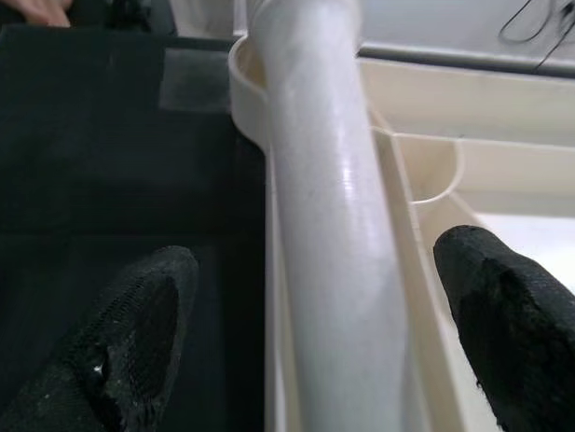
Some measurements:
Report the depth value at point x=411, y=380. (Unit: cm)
9.3 cm
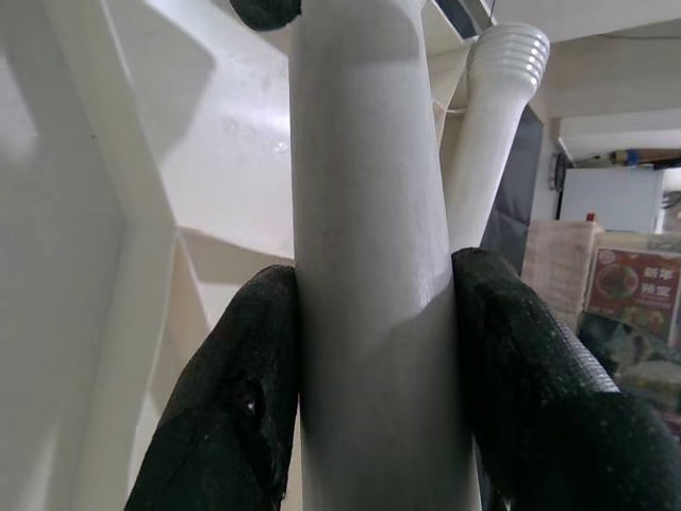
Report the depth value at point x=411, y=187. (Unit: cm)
8.6 cm
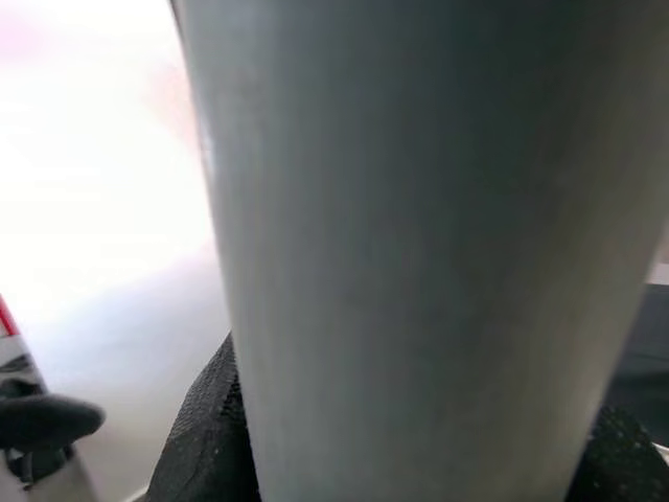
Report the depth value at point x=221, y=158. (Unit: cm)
5.7 cm
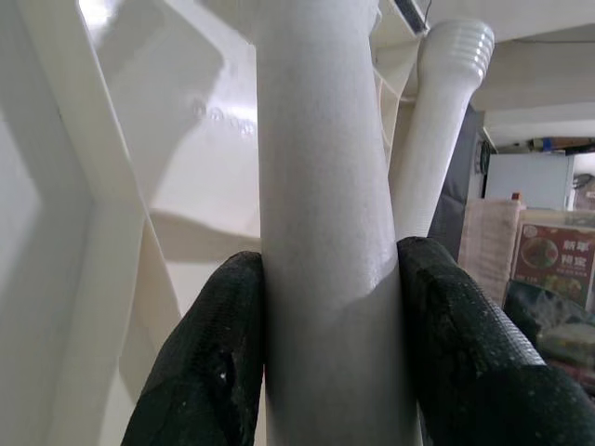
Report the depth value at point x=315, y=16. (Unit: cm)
9.9 cm
